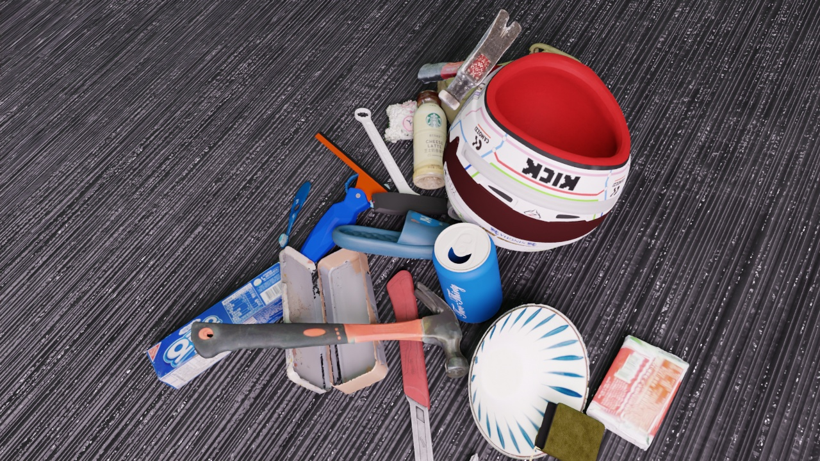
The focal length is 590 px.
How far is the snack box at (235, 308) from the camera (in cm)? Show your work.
Edges: (155, 373), (281, 288)
True span ≈ 22.1 cm
Span in pixels = √((281 − 155)² + (373 − 288)²) = 152 px
Distance = focal length × true span ÷ span in pixels = 590 × 22.1 ÷ 152 = 85.8 cm
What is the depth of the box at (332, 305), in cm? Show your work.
Edges: (344, 249), (344, 393)
True span ≈ 19.6 cm
Span in pixels = 393 − 249 = 144 px
Distance = focal length × true span ÷ span in pixels = 590 × 19.6 ÷ 144 = 80.3 cm
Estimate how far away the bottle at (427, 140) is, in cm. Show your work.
Edges: (429, 90), (429, 190)
True span ≈ 16.2 cm
Span in pixels = 190 − 90 = 100 px
Distance = focal length × true span ÷ span in pixels = 590 × 16.2 ÷ 100 = 95.6 cm
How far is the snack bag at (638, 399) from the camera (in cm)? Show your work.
Edges: (660, 348), (613, 433)
True span ≈ 11.6 cm
Span in pixels = √((660 − 613)² + (433 − 348)²) = 97 px
Distance = focal length × true span ÷ span in pixels = 590 × 11.6 ÷ 97 = 70.6 cm
